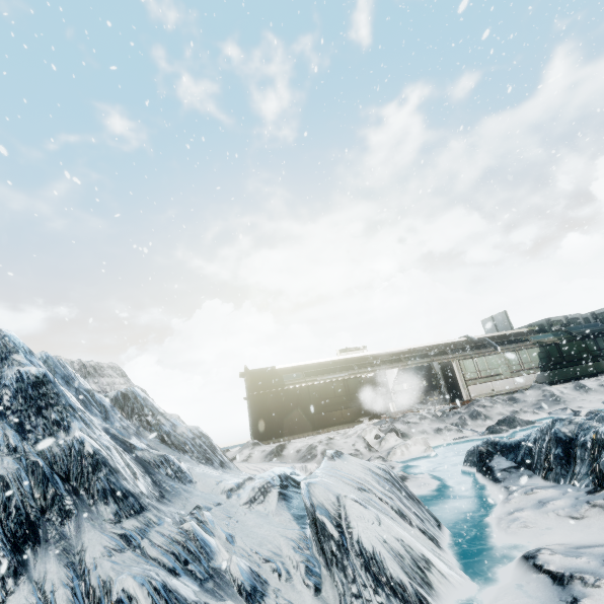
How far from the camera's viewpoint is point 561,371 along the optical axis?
23.5 meters

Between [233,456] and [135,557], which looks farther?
[233,456]

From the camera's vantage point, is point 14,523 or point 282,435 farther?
point 282,435

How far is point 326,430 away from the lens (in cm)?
1880

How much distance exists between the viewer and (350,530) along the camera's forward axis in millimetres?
4428

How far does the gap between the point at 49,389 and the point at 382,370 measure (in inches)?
734

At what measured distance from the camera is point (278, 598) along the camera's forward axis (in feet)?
13.7

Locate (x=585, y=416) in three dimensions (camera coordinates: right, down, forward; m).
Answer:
(12.28, 4.99, 14.02)

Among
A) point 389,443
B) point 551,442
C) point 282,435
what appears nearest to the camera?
point 551,442

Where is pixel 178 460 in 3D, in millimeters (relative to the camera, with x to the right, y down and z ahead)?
(-2645, 3444, 7055)

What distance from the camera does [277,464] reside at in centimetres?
1174

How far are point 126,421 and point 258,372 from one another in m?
14.5

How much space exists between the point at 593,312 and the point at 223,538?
116 ft

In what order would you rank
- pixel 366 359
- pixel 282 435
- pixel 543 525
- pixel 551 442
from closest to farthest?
pixel 543 525
pixel 551 442
pixel 282 435
pixel 366 359

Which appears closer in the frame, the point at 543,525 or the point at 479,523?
the point at 543,525

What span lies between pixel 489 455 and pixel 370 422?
10633 mm

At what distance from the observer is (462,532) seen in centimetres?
624

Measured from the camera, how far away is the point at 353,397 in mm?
20365

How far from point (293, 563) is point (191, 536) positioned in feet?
4.88

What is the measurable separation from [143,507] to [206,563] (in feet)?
4.37

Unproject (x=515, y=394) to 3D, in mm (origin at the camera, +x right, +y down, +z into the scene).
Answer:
(13269, 5843, 20132)

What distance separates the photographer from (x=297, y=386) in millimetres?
20035

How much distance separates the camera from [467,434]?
14.7 metres
